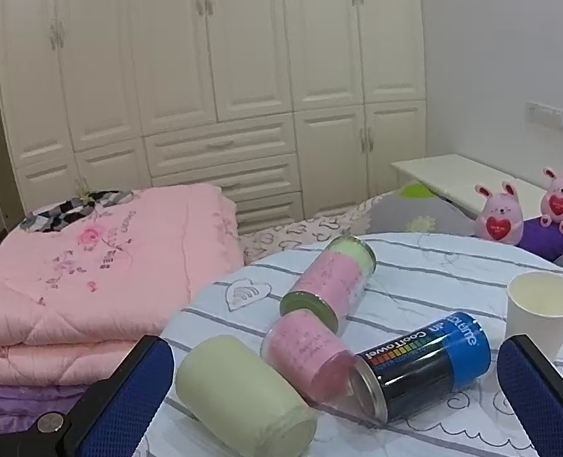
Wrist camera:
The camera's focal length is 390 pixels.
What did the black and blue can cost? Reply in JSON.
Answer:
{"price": null, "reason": "can't tell from the photo"}
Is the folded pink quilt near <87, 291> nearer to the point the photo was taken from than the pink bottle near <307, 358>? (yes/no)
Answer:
No.
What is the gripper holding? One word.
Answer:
Nothing
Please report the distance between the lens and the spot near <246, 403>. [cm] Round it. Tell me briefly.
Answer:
I'd estimate 26 centimeters.
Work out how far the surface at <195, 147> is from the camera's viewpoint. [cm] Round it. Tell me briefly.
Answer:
That's 195 centimeters.
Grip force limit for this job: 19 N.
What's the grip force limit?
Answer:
19 N
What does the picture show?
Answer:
A gripper faces a round table with a striped cloth holding cans and cups, in a bedroom with pink bedding and white cabinets.
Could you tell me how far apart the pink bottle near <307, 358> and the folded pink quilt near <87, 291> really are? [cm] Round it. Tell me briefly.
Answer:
74 centimeters
